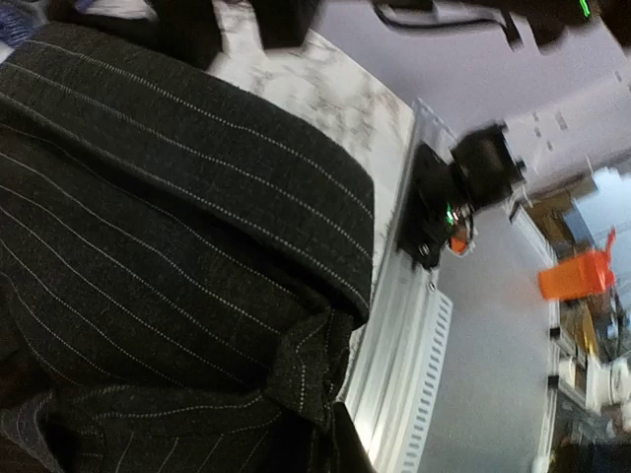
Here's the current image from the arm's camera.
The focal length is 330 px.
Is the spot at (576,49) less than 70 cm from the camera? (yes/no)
yes
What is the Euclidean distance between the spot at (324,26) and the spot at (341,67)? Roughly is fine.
9 cm
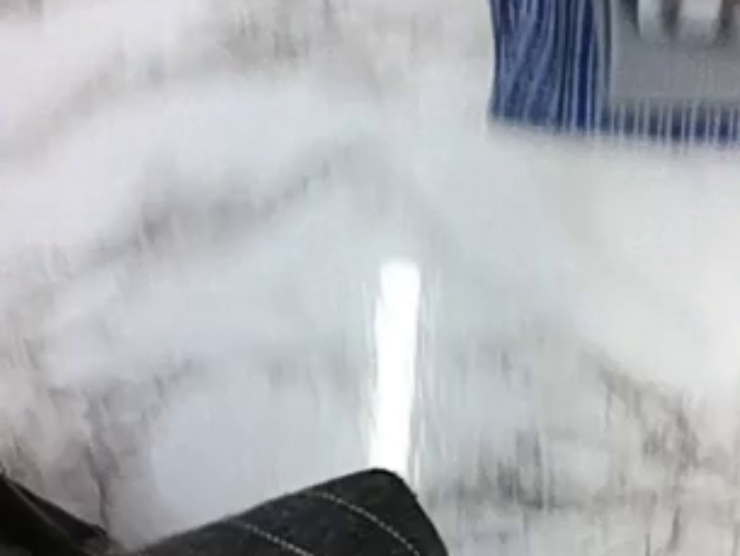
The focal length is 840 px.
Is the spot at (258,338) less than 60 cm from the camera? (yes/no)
yes
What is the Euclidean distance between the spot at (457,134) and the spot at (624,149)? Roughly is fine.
5 cm
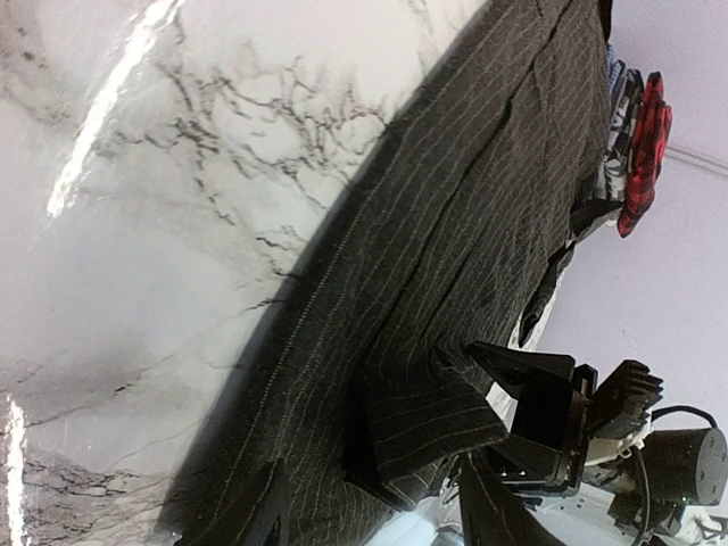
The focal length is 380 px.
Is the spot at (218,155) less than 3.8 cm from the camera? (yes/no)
no
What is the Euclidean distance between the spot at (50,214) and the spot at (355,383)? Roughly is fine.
13 cm
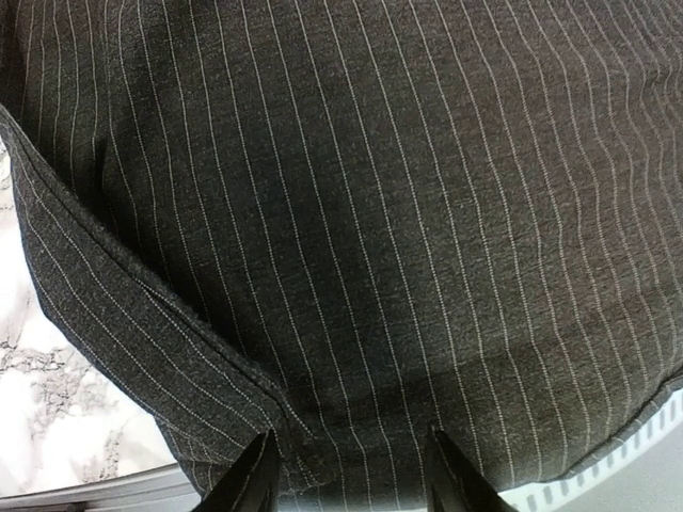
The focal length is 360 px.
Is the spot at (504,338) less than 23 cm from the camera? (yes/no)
yes
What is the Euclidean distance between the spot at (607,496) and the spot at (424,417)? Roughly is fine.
16 cm
